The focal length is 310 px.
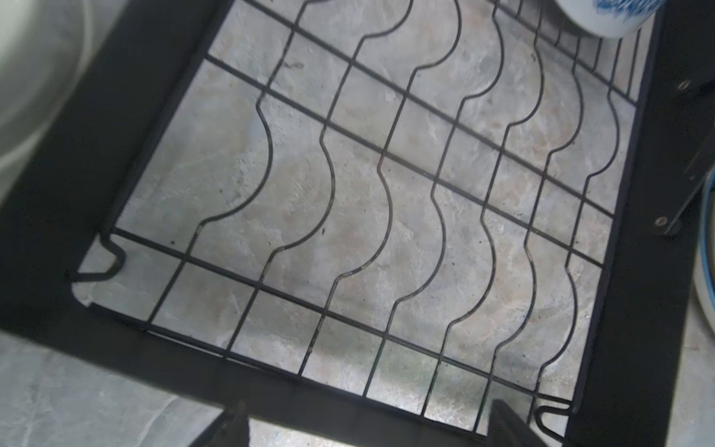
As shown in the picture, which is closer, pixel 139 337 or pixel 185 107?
pixel 139 337

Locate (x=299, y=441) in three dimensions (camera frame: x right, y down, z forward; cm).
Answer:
(-3.3, 11.6, 16.7)

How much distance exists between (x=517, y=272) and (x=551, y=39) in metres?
0.175

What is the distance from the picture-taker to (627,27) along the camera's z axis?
0.217 metres

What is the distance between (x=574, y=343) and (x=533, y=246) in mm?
75

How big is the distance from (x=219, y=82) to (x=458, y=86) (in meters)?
0.154

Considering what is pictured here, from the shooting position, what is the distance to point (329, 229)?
18.4 centimetres

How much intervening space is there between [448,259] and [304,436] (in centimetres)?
13.1

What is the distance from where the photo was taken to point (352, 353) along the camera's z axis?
0.179 metres

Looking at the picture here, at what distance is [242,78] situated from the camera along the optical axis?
18.4cm

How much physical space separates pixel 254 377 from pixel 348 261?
7.8cm

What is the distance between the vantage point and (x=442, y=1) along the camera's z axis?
22.2 centimetres

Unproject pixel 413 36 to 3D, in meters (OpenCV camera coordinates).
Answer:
(0.038, -0.117, 0.212)

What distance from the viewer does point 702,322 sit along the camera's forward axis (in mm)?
252

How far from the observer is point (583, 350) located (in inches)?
8.51

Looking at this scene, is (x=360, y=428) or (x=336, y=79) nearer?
(x=360, y=428)

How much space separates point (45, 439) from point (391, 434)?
16.9 cm

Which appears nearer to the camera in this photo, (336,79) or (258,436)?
(258,436)

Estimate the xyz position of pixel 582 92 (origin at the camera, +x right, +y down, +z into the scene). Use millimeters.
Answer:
(181, -97, 243)

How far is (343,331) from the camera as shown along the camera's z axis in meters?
0.179

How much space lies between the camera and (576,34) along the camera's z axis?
250 millimetres
